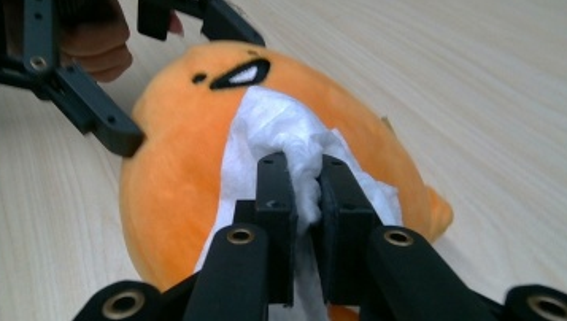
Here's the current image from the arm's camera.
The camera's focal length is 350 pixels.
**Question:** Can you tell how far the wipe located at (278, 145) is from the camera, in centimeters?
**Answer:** The depth is 9.7 cm.

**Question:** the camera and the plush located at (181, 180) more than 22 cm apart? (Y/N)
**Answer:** N.

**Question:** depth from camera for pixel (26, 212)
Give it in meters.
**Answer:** Close to 0.217 m.

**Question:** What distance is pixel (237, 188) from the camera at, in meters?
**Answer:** Around 0.097 m.

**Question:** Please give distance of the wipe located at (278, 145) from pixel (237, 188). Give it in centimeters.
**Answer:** That's roughly 1.7 cm.

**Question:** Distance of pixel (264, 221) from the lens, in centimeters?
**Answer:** Its depth is about 7.1 cm.

